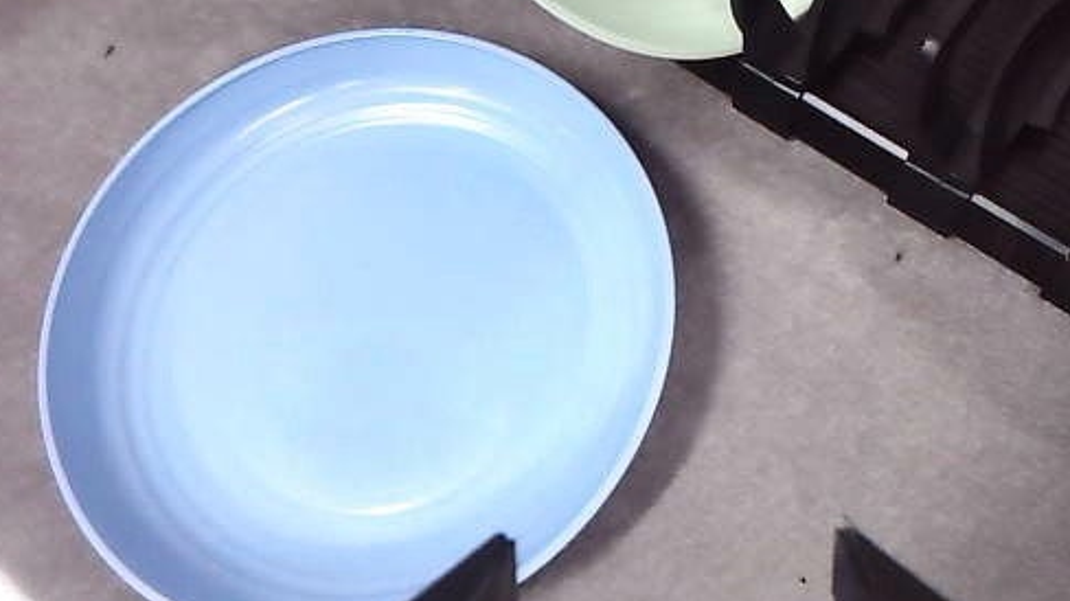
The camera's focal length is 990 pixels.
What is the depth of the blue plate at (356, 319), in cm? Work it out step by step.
Physical span ≈ 19.6 cm
Edge pixels: (46, 446), (663, 219)
Span in the image = √((663 − 46)² + (446 − 219)²) = 657 px
Distance from the camera = focal length × physical span / span in the image = 990 × 19.6 / 657 = 29.5 cm
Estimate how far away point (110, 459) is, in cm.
30.3
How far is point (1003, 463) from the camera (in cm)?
29.9
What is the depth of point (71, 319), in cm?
31.1
